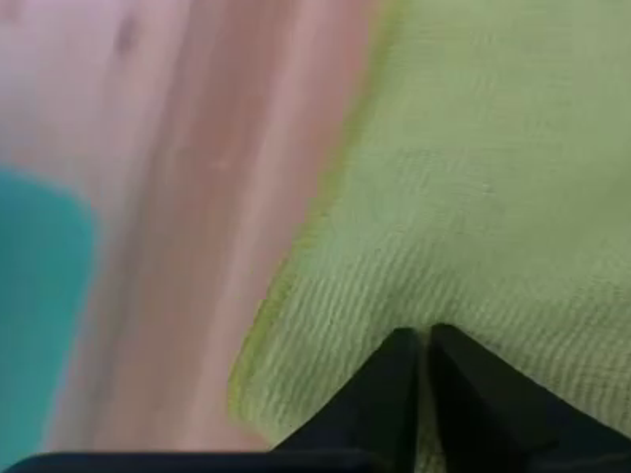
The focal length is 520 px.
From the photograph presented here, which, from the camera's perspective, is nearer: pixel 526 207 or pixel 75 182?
pixel 526 207

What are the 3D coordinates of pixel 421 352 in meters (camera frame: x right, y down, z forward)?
(0.021, 0.023, 0.099)

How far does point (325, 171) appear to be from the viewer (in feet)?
0.396

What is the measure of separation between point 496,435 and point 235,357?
0.074 meters

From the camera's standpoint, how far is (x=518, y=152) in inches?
4.10

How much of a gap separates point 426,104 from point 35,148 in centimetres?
11.9

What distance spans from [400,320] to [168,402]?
6.4 centimetres

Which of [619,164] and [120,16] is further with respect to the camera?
[120,16]

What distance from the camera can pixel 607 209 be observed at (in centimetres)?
9.4

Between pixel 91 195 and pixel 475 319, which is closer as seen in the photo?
pixel 475 319

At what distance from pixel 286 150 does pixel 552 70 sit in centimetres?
6.0

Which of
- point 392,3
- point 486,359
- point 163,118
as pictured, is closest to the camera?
point 486,359

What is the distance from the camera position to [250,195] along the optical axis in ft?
0.412

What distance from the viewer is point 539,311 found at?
96 millimetres

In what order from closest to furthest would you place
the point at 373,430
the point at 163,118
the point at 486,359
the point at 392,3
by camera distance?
1. the point at 373,430
2. the point at 486,359
3. the point at 392,3
4. the point at 163,118

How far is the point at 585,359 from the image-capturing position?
90 millimetres

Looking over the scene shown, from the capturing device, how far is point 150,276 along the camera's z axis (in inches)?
5.44

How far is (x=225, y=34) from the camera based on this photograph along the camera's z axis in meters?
0.134

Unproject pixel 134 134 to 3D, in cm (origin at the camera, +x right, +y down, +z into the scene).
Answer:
(-4.8, -2.7, 14.6)

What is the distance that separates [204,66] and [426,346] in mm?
89

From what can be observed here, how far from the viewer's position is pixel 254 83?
128 millimetres

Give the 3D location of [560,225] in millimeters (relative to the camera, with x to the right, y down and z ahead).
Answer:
(49, -2, 98)
